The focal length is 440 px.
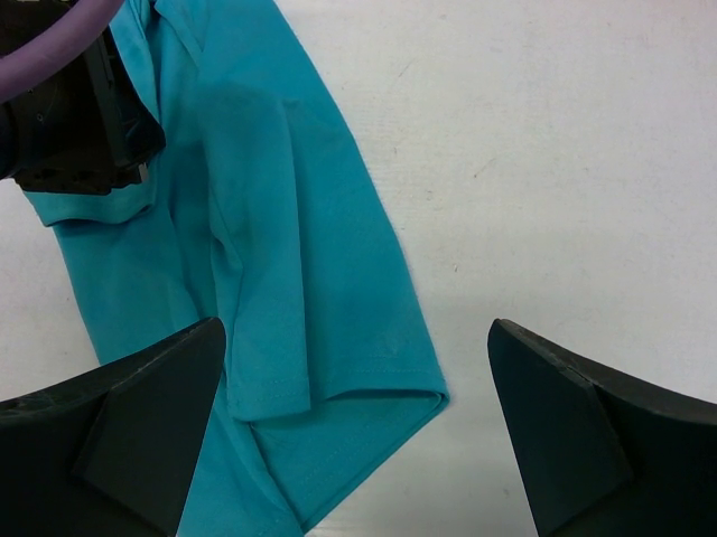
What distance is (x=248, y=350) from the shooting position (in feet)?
0.827

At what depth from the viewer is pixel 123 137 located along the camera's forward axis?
209 millimetres

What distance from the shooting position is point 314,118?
0.315 meters

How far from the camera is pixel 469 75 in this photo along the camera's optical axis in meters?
0.327

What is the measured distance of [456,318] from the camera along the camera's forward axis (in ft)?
0.888

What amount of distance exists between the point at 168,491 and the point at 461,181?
25.2cm

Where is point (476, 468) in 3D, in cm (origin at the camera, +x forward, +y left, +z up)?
(24.4, -6.7, -11.2)

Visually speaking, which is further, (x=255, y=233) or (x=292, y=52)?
(x=292, y=52)

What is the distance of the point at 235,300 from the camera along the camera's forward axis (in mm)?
274

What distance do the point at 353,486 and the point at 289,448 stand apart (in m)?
0.041

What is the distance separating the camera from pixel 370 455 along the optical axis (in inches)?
9.78

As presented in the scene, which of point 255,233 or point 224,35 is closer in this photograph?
point 255,233

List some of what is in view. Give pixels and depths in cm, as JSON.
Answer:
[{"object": "shirt", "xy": [291, 246], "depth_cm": 27.0}]

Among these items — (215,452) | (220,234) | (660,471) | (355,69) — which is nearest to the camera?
(660,471)

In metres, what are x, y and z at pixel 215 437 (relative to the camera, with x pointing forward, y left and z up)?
(0.255, 0.082, -0.099)

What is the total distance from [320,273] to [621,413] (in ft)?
0.714

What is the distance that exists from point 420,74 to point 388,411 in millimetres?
242

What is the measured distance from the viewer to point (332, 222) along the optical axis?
28.9cm
